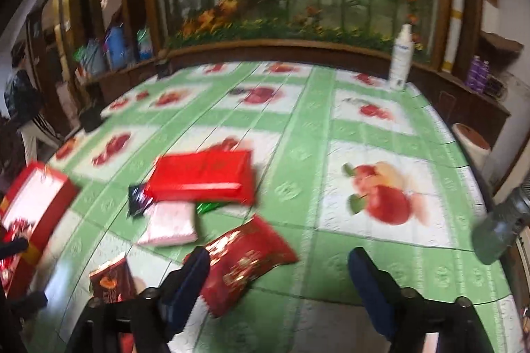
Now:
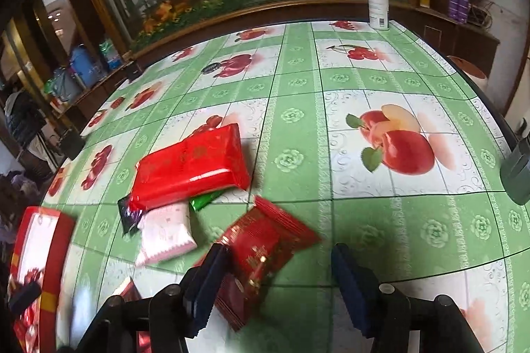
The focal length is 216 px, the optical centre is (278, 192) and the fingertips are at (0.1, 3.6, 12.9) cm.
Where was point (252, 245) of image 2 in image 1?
[243, 251]
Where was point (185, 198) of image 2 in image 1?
[195, 200]
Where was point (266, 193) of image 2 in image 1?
[263, 212]
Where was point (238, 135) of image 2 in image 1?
[250, 160]
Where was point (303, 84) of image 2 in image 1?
[315, 128]
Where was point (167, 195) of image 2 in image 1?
[179, 193]
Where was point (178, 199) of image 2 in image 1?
[188, 199]
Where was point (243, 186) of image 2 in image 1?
[246, 203]
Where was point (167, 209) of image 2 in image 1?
[176, 204]
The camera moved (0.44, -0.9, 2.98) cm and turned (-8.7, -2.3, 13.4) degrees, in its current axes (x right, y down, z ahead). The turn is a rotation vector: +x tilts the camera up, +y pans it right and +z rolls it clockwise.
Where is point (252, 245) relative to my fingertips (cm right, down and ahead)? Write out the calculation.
In image 1: (243, 251)
Lens distortion: small
Corrected for the turn = (243, 251) rotated by (8.7, 2.3, -13.4) degrees = (263, 222)
Disparity in y = 222 − 245 = -23 px
Pixels from centre = 222 − 192 = 30 px
Depth = (focal length × move down − pixels from centre × move ahead) / disparity = (216 × (-0.9) − 30 × 2.98) / (-23) = (-194.4 − 89.4) / (-23) = -283.8 / (-23) = 12.3 cm
Right of the camera = (x − centre x) × depth / focal length = (252 − 278) × 12.3 / 216 = -1.5 cm
Down from the camera = (y − centre y) × depth / focal length = (245 − 192) × 12.3 / 216 = 3.0 cm
Offset = (right, down, depth) − fingertips = (-1.5, 3.0, 12.3) − (0.1, 3.6, 12.9) = (-1.6, -0.6, -0.6) cm
Between the fingers? yes
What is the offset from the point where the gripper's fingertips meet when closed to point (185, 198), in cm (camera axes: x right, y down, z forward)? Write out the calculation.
In image 1: (195, 200)
Lens distortion: small
Corrected for the turn = (195, 200) rotated by (8.7, 2.3, -13.4) degrees = (205, 185)
Disparity in x = 205 − 185 = 20 px
Pixels from centre = 205 − 278 = -73 px
Depth = (focal length × move right − pixels from centre × move ahead) / disparity = (216 × 0.44 − (-73) × 2.98) / 20 = (95.04 − (-217.54)) / 20 = 312.58 / 20 = 15.6 cm
Right of the camera ≈ -7.2 cm
Down from the camera ≈ 0.5 cm
Offset = (right, down, depth) − fingertips = (-7.2, 0.5, 15.6) − (0.1, 3.6, 12.9) = (-7.3, -3.1, 2.7) cm
Between the fingers? no
